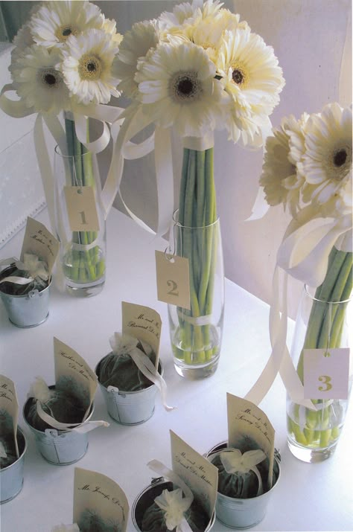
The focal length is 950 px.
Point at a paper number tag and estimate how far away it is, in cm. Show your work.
Location: (173, 280)
Endpoints: (163, 251), (183, 308)
Apparent span = √((183 - 163)² + (308 - 251)²) = 60 px
True span ≈ 6.8 cm
Distance = focal length · true span / apparent span = 950 · 6.8 / 60 = 107.7 cm
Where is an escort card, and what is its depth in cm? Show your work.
Location: (250, 430)
Endpoints: (229, 393), (271, 486)
Apparent span = √((271 - 229)² + (486 - 393)²) = 102 px
True span ≈ 10.4 cm
Distance = focal length · true span / apparent span = 950 · 10.4 / 102 = 96.9 cm
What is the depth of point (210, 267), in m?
1.071
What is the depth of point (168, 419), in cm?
109.7
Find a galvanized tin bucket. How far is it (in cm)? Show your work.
Location: (59, 442)
Endpoints: (23, 416), (84, 454)
Apparent span = √((84 - 23)² + (454 - 416)²) = 72 px
True span ≈ 7.8 cm
Distance = focal length · true span / apparent span = 950 · 7.8 / 72 = 102.9 cm
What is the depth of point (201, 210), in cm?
103.0
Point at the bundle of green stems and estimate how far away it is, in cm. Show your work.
Location: (197, 253)
Endpoints: (196, 363), (197, 150)
Apparent span = √((197 - 196)² + (363 - 150)²) = 213 px
True span ≈ 23.6 cm
Distance = focal length · true span / apparent span = 950 · 23.6 / 213 = 105.3 cm
